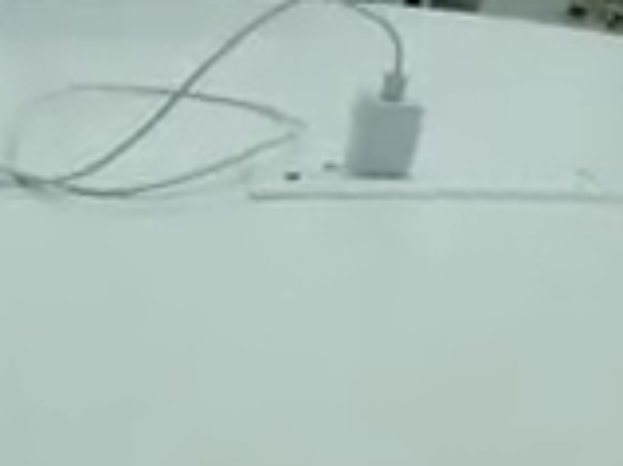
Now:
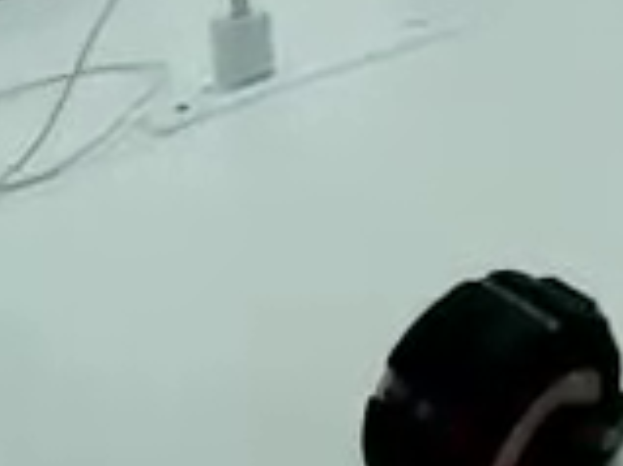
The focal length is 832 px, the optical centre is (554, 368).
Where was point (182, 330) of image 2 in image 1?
[154, 441]
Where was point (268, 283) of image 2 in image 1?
[276, 425]
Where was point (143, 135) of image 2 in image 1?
[240, 189]
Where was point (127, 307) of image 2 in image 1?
[113, 384]
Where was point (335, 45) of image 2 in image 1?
[489, 169]
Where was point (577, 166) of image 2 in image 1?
out of view
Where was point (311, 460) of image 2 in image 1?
out of view
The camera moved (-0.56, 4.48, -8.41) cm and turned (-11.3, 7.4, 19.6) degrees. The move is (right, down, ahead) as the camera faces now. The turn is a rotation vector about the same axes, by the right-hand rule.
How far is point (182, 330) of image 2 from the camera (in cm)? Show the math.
In image 1: (154, 441)
Lens distortion: too large to triangulate
Depth ≈ 34.9 cm
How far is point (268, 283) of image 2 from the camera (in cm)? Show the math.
In image 1: (276, 425)
Lens distortion: too large to triangulate
Depth ≈ 37.7 cm
